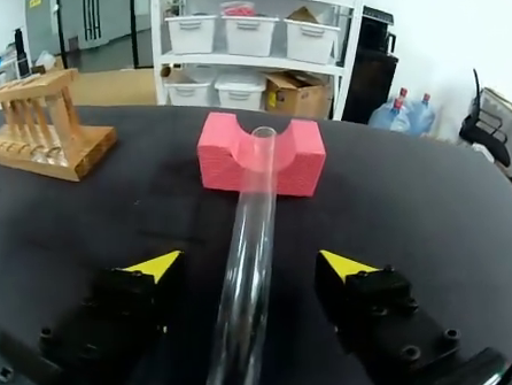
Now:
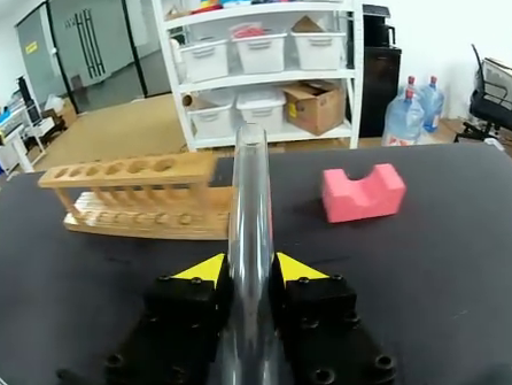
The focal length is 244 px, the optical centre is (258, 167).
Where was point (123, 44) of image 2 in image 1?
[124, 11]
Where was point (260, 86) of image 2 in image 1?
[244, 70]
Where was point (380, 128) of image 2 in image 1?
hidden
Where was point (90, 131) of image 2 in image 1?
[74, 92]
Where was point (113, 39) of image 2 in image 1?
[114, 5]
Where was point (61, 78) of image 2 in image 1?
[57, 37]
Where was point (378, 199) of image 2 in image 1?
[281, 166]
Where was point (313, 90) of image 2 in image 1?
[298, 82]
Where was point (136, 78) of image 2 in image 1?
[129, 47]
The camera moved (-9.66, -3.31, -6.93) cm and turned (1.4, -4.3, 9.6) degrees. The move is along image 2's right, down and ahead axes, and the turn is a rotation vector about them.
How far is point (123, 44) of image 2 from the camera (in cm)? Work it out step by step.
Match in image 1: (124, 11)
Lens distortion: too large to triangulate
Estimated depth: about 273.3 cm
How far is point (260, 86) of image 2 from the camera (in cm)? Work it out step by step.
Match in image 1: (244, 70)
Lens distortion: too large to triangulate
Estimated depth: about 166.1 cm
